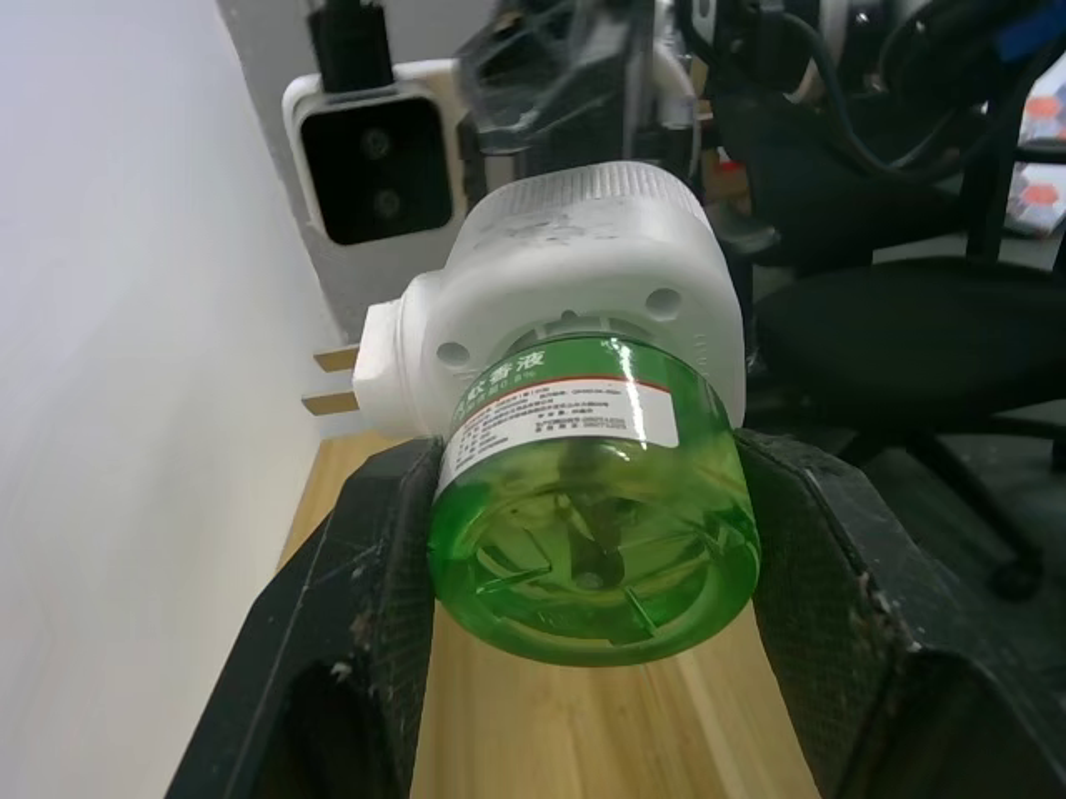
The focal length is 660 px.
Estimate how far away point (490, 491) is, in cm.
7.5
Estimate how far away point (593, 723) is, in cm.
29.5
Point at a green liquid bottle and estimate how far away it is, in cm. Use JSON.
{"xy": [593, 541], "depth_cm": 7.7}
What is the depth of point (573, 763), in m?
0.281
